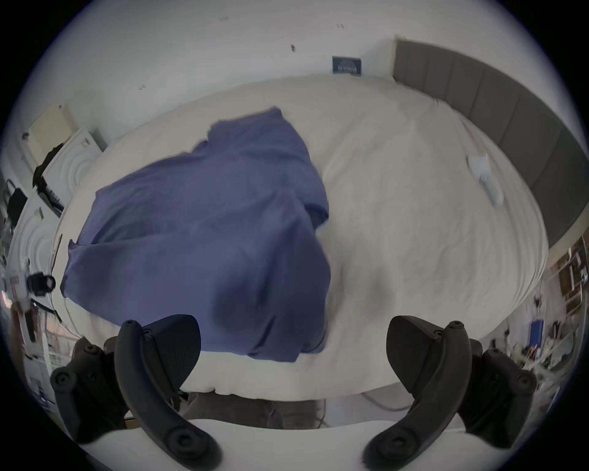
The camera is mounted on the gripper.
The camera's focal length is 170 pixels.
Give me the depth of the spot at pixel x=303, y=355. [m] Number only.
0.153
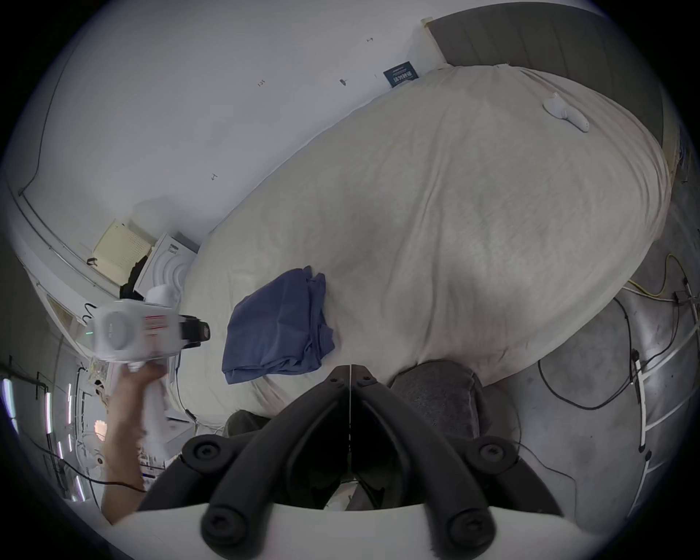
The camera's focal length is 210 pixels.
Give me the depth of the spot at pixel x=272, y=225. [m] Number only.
0.561
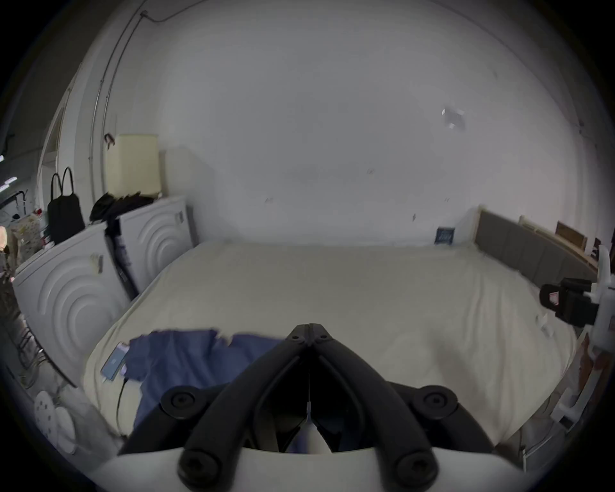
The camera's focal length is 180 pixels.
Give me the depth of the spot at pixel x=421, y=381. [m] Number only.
0.268
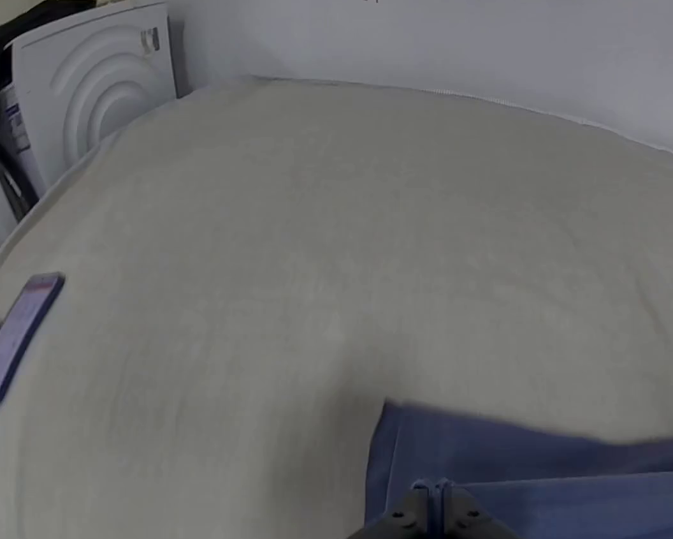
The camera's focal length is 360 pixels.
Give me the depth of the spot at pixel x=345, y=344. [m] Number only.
0.265
